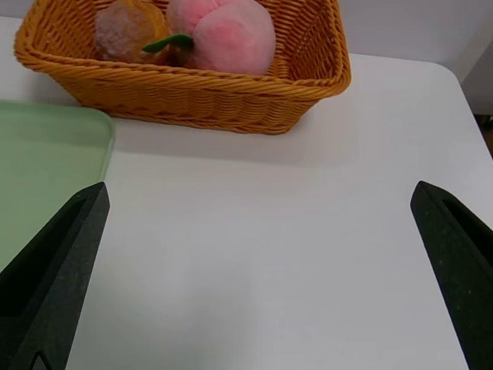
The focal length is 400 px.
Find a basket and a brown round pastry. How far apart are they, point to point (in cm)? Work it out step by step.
Basket: at (154, 93), depth ≈ 37.1 cm
Brown round pastry: at (132, 26), depth ≈ 38.0 cm
Difference in the image plane ≈ 7.1 cm
Depth difference = 38.0 - 37.1 = 0.9 cm
Distance = sqrt(difference in the image plane^2 + depth difference^2) = sqrt(7.1^2 + 0.9^2) = 7.2 cm
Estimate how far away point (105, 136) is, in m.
0.404
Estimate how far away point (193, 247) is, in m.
0.341
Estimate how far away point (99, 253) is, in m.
0.330
